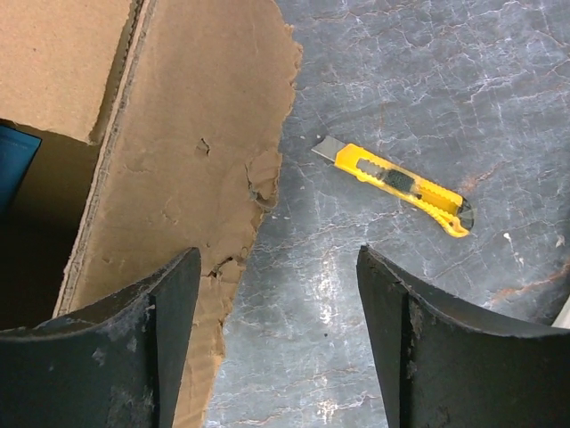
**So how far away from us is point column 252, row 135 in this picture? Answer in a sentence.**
The z-distance from the camera to point column 252, row 135 is 15.5 cm.

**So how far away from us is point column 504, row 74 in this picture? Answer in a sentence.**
The z-distance from the camera to point column 504, row 74 is 29.7 cm.

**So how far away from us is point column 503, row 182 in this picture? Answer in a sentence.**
The z-distance from the camera to point column 503, row 182 is 29.9 cm.

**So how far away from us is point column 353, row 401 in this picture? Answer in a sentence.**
The z-distance from the camera to point column 353, row 401 is 30.0 cm.

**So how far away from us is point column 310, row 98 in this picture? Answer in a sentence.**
The z-distance from the camera to point column 310, row 98 is 29.3 cm.

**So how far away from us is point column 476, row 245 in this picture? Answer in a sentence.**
The z-distance from the camera to point column 476, row 245 is 29.9 cm.

